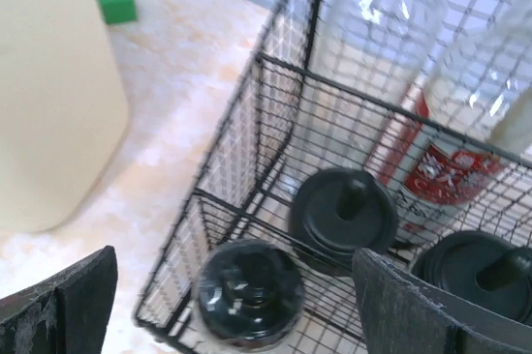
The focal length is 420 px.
Operator: Which way should I jog the tool to line it up with the black knobbed lid @ (483, 269), left or right?
Robot: right
Operator: Give me the fingertip distance to the bottle @ (494, 95). I need it in centimeters. No need to be exact.
Robot: 14 cm
Operator: Quick check: fingertips to the black knobbed lid @ (483, 269), along the approach axis, how far? I need it in centimeters. No need to be exact.
Robot: 3 cm
